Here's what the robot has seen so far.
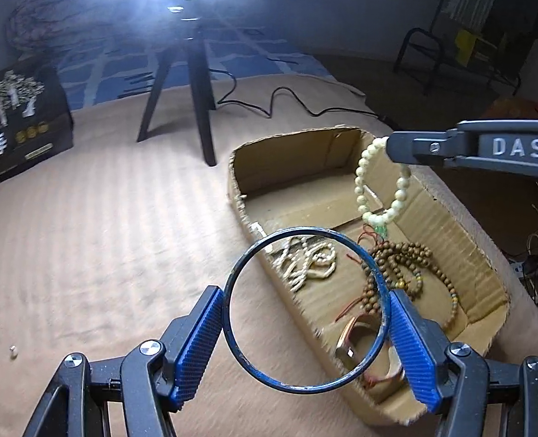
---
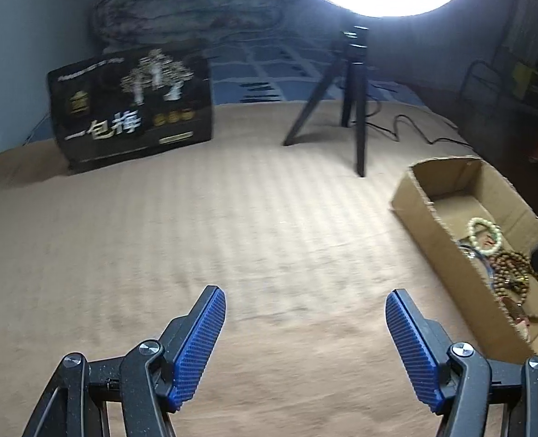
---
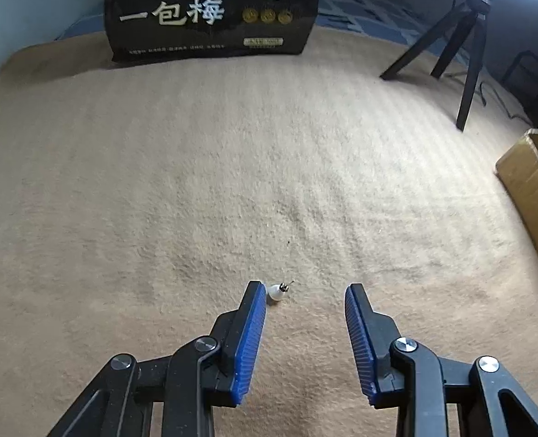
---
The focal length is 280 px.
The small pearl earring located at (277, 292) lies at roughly 15 cm from the camera.
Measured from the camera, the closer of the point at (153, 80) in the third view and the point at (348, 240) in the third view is the point at (348, 240) in the third view.
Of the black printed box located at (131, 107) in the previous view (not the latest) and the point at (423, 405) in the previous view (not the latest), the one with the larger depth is the black printed box located at (131, 107) in the previous view (not the latest).
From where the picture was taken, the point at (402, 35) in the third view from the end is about 154 cm away.
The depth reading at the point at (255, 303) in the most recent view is 11 cm.
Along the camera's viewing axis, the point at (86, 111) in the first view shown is 39 cm out.
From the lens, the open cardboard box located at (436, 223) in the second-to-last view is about 24 cm away.
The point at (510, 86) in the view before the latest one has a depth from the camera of 131 cm.
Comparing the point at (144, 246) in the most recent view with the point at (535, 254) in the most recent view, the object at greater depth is the point at (535, 254) in the most recent view.
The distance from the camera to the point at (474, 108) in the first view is 147 cm.
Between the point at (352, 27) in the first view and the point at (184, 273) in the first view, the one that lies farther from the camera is the point at (352, 27) in the first view.
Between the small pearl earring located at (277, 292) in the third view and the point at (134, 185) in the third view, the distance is 12 cm.
